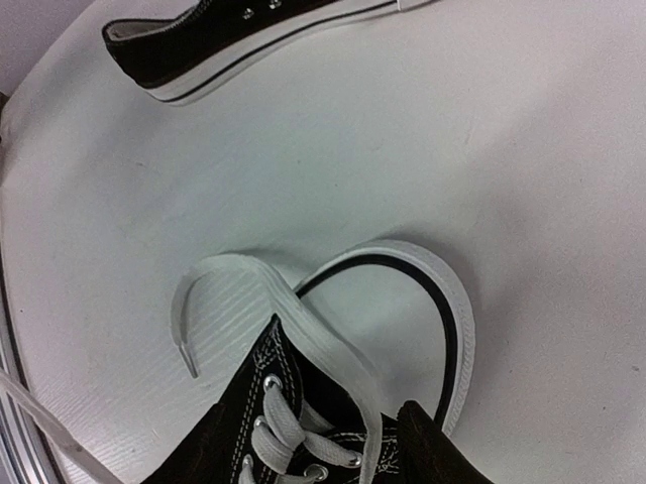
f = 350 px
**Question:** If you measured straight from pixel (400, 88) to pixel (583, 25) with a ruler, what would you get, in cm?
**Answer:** around 14.1 centimetres

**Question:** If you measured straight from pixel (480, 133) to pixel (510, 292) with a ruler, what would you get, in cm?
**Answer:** around 7.8 centimetres

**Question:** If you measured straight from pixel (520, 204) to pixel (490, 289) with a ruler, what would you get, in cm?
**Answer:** around 4.3 centimetres

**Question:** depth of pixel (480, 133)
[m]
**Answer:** around 0.154 metres

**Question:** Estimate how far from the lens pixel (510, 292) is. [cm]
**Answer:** around 13.6 centimetres

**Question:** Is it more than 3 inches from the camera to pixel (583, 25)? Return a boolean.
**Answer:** true

